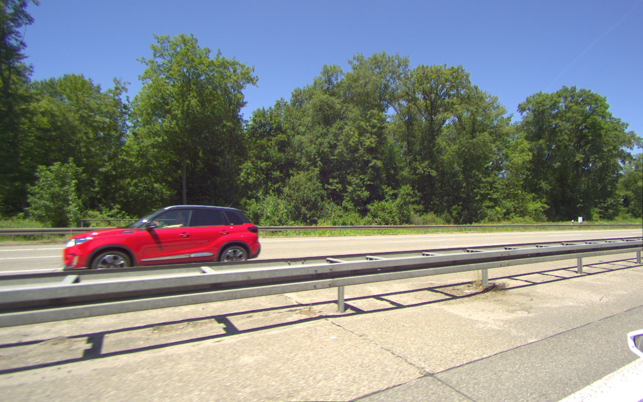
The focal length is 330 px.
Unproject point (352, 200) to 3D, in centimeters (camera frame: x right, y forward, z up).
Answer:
(412, 4771, 40)

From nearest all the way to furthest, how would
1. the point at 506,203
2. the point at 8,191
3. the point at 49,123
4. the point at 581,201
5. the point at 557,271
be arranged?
the point at 557,271
the point at 8,191
the point at 49,123
the point at 506,203
the point at 581,201

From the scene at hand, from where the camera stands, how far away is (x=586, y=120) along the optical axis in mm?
64973

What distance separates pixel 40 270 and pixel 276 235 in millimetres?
5588

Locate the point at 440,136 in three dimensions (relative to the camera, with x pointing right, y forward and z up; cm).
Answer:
(2316, 6550, 1283)

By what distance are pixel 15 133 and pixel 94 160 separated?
7.17 metres

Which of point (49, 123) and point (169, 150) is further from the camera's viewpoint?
point (169, 150)

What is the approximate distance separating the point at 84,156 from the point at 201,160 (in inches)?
556

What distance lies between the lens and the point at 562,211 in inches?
3006

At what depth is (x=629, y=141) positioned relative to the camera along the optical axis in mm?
77172

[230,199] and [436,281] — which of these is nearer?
[436,281]

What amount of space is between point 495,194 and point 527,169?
17.0 meters

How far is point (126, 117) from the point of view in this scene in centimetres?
3614

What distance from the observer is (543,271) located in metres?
8.35

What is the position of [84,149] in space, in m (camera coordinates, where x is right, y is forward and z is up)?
(-29.05, 40.04, 6.33)

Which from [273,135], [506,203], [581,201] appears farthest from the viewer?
[581,201]

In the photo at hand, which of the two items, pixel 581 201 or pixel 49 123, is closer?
pixel 49 123

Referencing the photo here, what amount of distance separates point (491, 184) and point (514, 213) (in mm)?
9670

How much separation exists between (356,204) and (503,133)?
48031mm

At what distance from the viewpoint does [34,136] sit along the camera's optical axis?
33.0 meters

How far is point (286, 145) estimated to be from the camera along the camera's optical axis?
55.8 metres

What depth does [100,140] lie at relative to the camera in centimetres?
3646

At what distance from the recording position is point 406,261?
4.94 m
